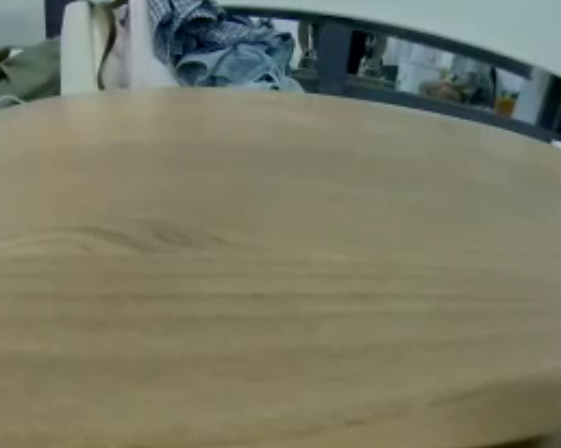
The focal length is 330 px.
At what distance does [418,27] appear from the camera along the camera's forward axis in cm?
80.7

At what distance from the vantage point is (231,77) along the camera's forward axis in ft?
2.53

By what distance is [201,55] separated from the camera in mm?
725

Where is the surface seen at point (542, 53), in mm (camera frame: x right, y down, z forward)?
(727, -549, 740)

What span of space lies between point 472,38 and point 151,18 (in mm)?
800

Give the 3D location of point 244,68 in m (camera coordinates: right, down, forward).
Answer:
(-0.093, -0.368, 0.776)

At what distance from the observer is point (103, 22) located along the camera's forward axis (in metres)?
0.71

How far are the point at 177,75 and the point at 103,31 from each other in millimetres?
223

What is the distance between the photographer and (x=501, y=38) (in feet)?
2.49

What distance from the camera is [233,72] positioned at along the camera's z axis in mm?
771

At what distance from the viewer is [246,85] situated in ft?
2.52

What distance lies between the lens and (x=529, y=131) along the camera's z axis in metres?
0.99

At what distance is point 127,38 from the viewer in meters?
0.69

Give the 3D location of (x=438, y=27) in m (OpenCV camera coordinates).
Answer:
(0.402, -0.566, 0.793)
